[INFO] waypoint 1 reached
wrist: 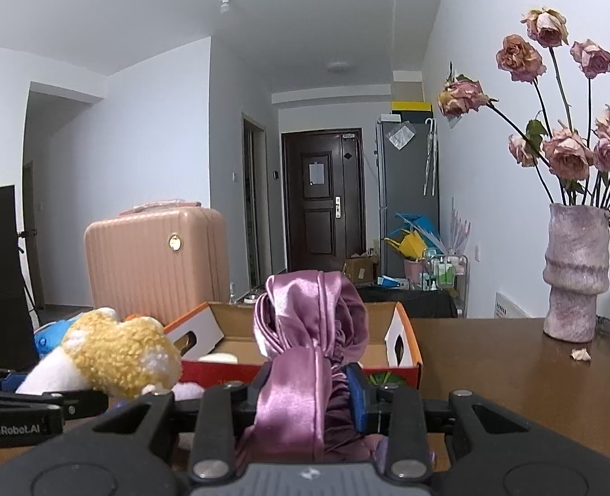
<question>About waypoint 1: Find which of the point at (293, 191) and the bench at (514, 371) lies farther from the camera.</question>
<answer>Probably the point at (293, 191).</answer>
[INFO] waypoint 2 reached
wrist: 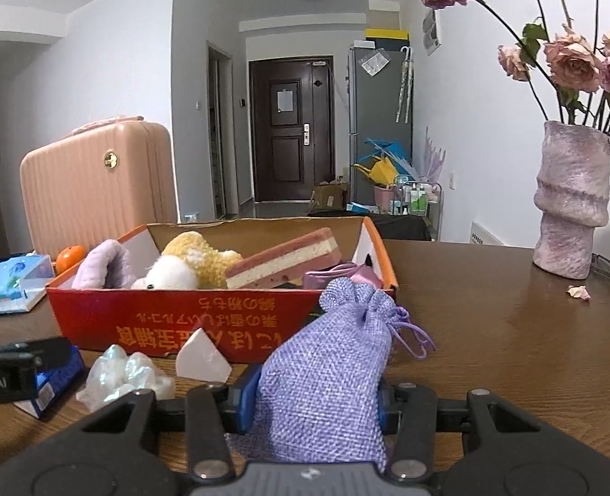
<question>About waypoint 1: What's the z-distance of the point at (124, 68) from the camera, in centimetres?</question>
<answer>Roughly 287 cm.</answer>
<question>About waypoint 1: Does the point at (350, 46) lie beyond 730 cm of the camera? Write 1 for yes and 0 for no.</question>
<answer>0</answer>
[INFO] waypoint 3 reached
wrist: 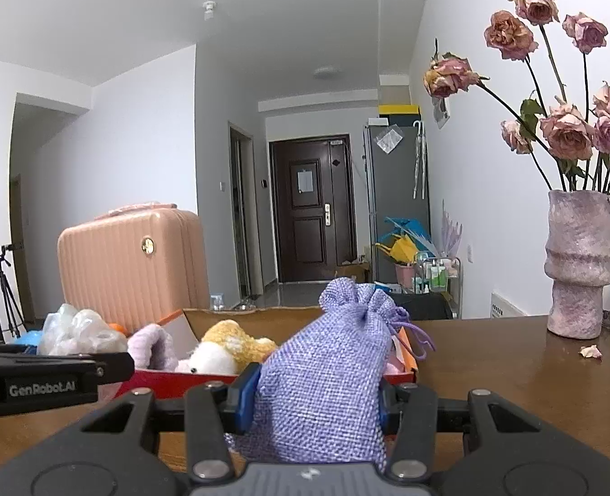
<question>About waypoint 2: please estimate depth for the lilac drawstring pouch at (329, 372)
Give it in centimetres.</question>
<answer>I'd say 11 cm.</answer>
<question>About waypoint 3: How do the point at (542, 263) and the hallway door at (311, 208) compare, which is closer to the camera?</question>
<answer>The point at (542, 263) is closer.</answer>
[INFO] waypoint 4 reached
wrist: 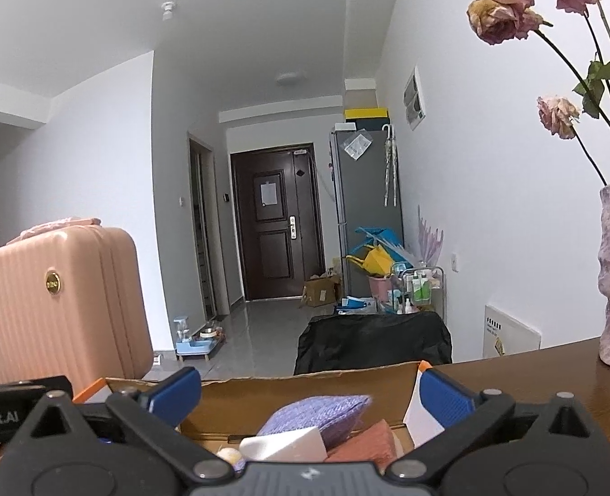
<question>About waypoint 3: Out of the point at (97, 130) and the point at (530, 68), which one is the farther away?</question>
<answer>The point at (97, 130) is farther.</answer>
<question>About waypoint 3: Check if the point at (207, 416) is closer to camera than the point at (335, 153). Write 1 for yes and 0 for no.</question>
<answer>1</answer>
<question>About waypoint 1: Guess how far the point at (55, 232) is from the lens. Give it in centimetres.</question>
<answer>326 cm, roughly.</answer>
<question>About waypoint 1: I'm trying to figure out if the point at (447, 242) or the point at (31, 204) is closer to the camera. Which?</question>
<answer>The point at (447, 242) is closer to the camera.</answer>
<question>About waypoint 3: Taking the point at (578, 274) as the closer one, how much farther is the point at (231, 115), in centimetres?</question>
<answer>It's 317 cm farther away.</answer>
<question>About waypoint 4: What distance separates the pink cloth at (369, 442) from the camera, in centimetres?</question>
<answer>13 cm or so.</answer>
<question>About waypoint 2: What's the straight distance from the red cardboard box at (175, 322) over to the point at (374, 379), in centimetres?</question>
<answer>I get 20 cm.</answer>
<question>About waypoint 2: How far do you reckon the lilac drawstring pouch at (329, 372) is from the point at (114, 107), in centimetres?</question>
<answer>Estimated: 321 cm.</answer>
